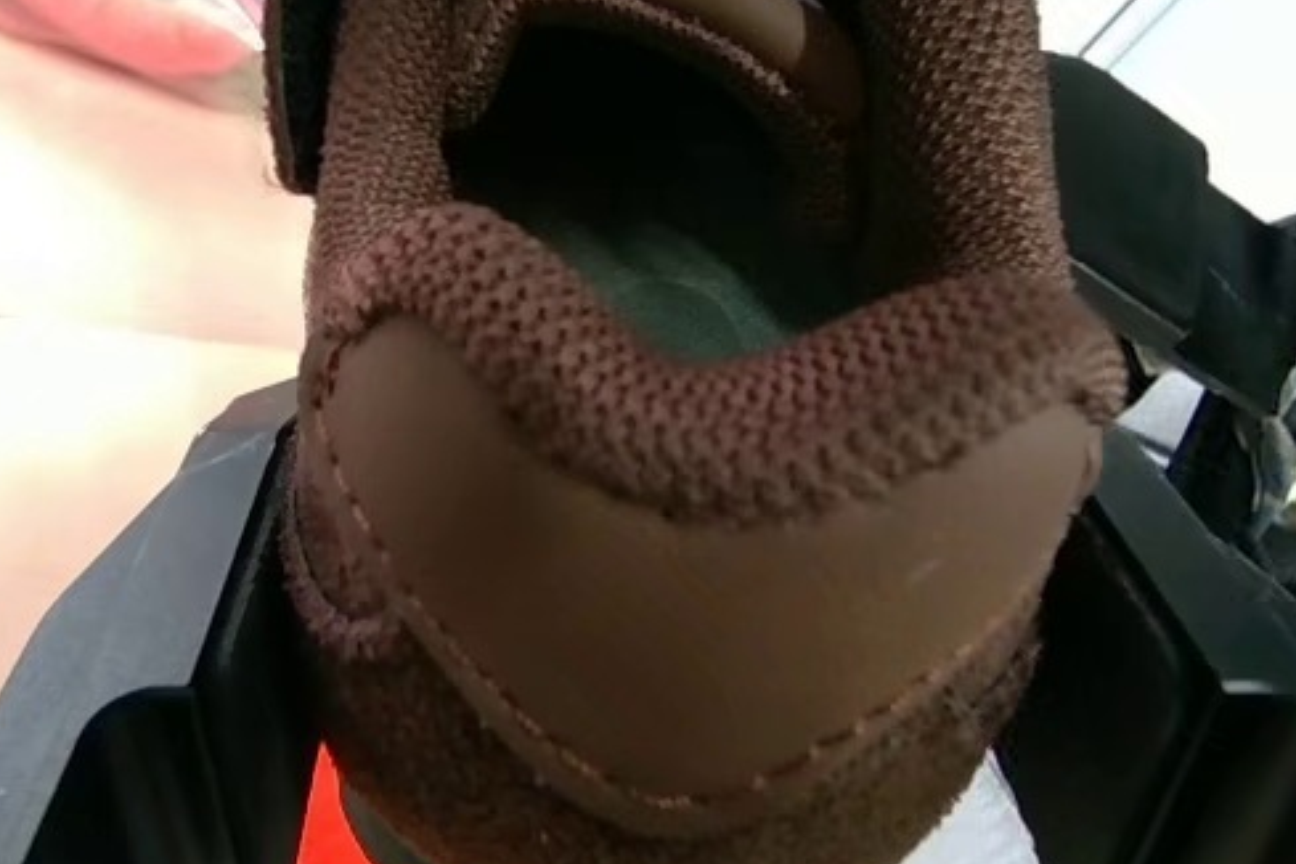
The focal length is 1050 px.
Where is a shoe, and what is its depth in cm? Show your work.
Location: (714, 385)
Opposite edges: (310, 325), (1078, 302)
Size in the image = √((1078 - 310)² + (325 - 302)²) = 768 px
Physical size ≈ 4.5 cm
Depth = focal length × physical size / size in the image = 1050 × 4.5 / 768 = 6.2 cm
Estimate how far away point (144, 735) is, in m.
0.06
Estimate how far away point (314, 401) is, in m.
0.06
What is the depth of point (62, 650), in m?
0.06
